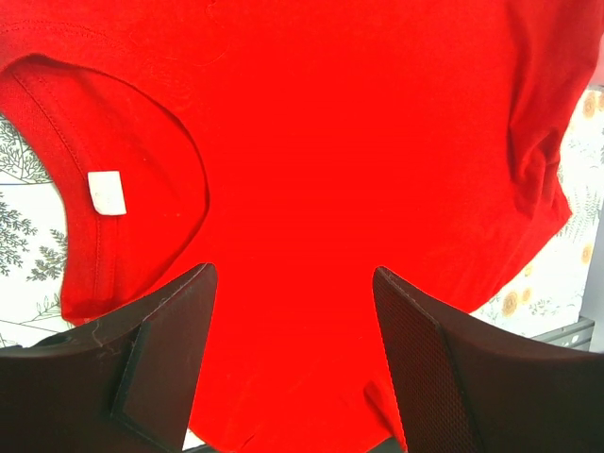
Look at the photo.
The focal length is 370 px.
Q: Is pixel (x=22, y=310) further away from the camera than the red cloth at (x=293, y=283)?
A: no
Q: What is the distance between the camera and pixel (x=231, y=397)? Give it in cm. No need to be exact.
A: 29
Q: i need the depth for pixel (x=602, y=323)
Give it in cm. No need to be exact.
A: 65
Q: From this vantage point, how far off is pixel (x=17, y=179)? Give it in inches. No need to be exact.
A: 8
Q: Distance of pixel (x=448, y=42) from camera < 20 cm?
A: no
